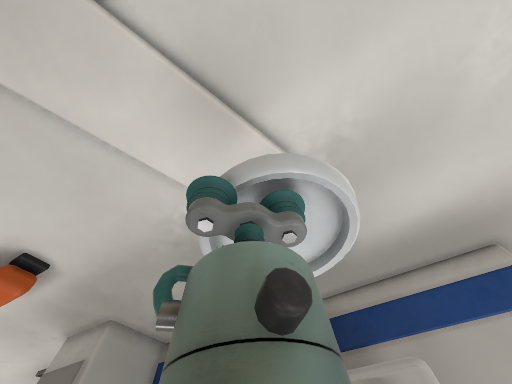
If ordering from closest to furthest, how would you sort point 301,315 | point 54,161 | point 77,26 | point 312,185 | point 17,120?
point 301,315 < point 312,185 < point 77,26 < point 17,120 < point 54,161

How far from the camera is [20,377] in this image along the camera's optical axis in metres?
0.88

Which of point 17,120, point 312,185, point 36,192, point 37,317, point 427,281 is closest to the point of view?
point 312,185

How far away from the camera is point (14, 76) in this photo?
246 mm

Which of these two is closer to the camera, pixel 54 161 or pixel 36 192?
pixel 54 161

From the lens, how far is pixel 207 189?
0.11 m

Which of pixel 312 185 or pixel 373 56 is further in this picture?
pixel 373 56

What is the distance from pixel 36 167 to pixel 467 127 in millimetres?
741

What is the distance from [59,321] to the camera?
62.3 centimetres

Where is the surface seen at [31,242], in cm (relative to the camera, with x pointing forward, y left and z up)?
(42.9, 49.9, -11.2)

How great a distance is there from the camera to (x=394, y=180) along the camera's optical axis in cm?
38.0

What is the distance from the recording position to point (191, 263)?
0.49m

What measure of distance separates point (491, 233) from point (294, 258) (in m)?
0.71

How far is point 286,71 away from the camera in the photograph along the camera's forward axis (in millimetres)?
271

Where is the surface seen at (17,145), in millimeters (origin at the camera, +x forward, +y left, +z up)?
(311, 385, 75)

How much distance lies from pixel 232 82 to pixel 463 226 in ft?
2.00

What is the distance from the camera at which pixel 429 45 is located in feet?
0.86

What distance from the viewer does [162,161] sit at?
0.32 m

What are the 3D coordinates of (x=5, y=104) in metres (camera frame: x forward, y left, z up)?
(0.279, 0.362, 0.126)

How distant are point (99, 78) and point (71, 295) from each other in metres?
0.62

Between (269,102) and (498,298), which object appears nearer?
(269,102)

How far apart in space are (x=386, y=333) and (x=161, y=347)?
76.3 cm

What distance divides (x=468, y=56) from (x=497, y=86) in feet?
0.26
